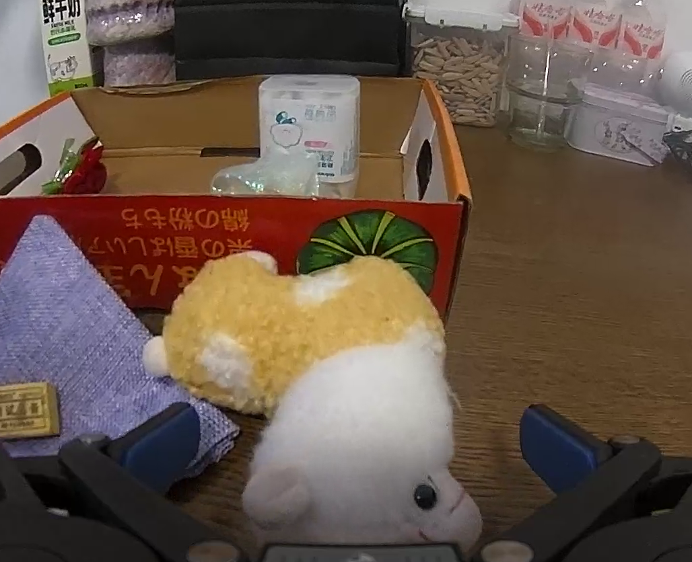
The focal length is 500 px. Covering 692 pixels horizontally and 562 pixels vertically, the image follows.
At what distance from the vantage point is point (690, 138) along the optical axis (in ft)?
1.583

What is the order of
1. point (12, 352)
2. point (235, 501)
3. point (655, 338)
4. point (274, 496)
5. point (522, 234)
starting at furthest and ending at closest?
point (522, 234), point (655, 338), point (12, 352), point (235, 501), point (274, 496)

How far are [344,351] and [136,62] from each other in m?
0.548

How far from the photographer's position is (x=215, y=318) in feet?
0.564

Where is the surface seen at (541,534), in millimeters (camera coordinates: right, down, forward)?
(27, 35, 59)

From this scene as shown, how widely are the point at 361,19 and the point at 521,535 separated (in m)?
0.506

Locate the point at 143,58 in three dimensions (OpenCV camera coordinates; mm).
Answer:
(-251, -273, 537)

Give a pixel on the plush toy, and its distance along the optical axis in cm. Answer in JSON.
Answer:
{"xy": [335, 382], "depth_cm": 13.9}

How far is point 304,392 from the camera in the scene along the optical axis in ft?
0.460

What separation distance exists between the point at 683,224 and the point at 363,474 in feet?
1.228

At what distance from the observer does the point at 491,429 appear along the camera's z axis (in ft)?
0.628

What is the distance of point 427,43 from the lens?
0.471 meters

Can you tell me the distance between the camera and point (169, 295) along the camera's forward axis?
0.760 ft

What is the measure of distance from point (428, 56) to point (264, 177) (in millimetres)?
314

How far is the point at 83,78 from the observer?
574mm

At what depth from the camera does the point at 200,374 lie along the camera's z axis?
0.171 metres

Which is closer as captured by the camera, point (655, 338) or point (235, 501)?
point (235, 501)

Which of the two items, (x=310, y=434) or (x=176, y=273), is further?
(x=176, y=273)
